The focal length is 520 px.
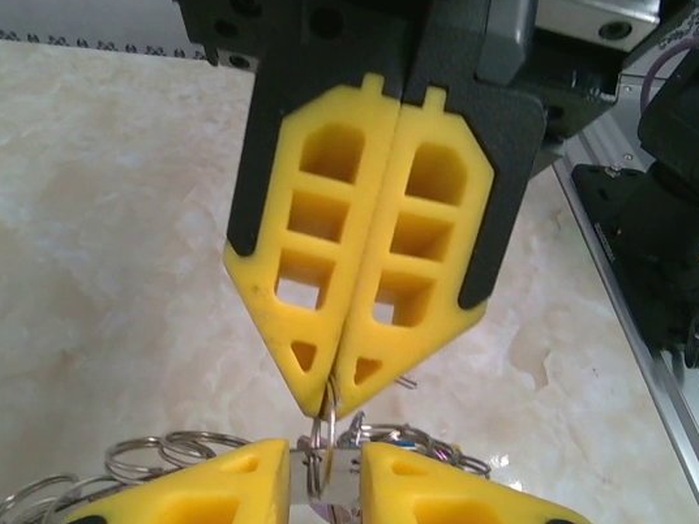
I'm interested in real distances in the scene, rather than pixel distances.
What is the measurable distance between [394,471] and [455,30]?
7.5 cm

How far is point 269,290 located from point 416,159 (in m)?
0.038

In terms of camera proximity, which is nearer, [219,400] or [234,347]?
[219,400]

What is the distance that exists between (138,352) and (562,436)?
0.832 ft

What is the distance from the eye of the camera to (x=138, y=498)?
0.067 m

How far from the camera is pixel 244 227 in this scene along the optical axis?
95 millimetres

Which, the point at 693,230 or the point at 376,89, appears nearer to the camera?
the point at 376,89

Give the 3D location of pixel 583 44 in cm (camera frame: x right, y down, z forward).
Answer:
(5.0, -4.7, 11.4)

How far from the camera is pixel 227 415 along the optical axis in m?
0.279

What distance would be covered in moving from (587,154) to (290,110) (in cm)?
49.1

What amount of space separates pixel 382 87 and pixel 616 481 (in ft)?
0.919

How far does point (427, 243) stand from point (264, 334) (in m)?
0.037

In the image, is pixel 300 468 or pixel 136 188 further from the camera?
pixel 136 188

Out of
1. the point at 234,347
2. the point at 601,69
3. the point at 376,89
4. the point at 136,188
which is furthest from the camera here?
the point at 136,188

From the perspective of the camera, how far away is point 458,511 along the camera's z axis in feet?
0.236

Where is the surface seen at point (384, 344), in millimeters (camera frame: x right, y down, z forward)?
(7, 16, 99)

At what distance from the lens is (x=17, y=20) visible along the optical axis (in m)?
0.597

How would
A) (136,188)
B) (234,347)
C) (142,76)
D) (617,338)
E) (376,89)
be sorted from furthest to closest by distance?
(142,76) > (136,188) > (617,338) > (234,347) > (376,89)

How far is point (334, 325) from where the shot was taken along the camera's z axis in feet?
0.321

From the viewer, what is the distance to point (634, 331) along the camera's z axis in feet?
1.186

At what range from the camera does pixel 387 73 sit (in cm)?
9.4

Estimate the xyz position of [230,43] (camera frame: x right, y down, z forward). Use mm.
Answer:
(-28, -51, 121)

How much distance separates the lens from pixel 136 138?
17.46 inches
